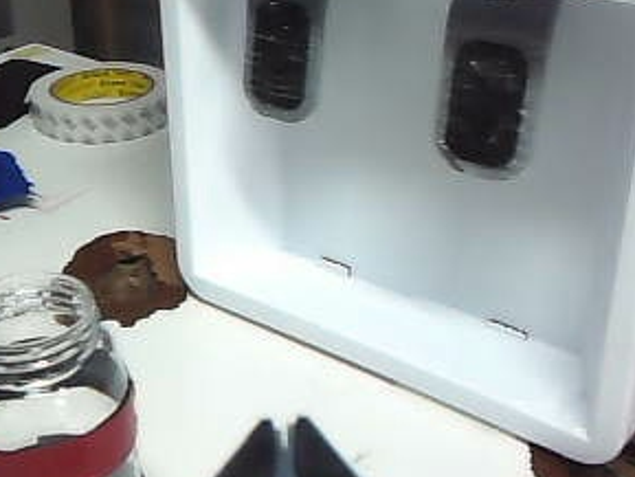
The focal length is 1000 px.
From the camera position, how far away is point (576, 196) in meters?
0.422

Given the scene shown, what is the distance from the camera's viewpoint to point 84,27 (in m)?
2.127

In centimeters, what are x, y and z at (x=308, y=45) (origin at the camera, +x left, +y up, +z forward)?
(0.4, 8.2, 41.9)

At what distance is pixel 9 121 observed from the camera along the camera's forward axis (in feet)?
2.463

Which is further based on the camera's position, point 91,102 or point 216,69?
point 91,102

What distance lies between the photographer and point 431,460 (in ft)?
1.414

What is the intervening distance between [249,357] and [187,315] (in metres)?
0.051

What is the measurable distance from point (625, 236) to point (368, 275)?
0.560 feet

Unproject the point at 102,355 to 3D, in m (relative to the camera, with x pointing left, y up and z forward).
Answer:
(0.069, -0.038, 0.321)

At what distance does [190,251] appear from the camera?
20.43 inches

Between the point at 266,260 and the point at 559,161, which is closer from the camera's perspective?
the point at 559,161

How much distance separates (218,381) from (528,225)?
0.161m

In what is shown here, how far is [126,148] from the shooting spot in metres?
0.705

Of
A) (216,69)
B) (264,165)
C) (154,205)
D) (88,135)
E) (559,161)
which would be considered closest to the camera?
(559,161)

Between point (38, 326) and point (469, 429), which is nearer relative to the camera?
point (38, 326)

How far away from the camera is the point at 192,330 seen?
0.510 meters

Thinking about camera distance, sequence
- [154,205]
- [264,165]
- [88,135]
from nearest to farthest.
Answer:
[264,165]
[154,205]
[88,135]

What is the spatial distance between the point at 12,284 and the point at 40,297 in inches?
0.44

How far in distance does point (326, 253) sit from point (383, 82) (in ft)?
0.368

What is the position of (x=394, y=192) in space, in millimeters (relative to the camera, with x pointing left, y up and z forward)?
(-37, 22, 481)

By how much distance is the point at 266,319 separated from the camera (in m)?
0.507

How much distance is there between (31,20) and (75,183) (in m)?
1.422

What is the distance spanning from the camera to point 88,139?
71.5 centimetres
